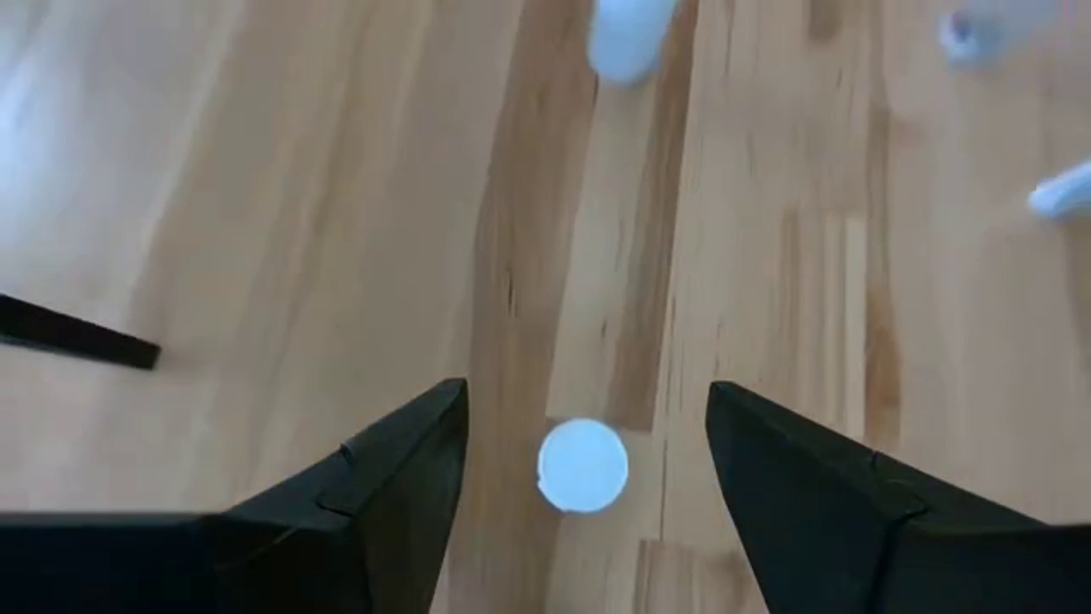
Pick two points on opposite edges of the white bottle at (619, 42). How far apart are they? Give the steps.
Real size ≈ 3.3 cm
Edges: (588, 42), (662, 42)
Apparent size = 662 - 588 = 74 px
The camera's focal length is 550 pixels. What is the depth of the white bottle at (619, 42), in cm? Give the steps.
Distance from the camera = focal length · real size / apparent size = 550 · 3.3 / 74 = 24.5 cm
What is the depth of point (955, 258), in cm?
24.8
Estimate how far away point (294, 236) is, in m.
0.24
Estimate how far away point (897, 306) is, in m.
0.24
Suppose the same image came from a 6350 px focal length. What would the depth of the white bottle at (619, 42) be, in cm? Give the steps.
Distance from the camera = focal length · real size / apparent size = 6350 · 3.3 / 74 = 283.2 cm
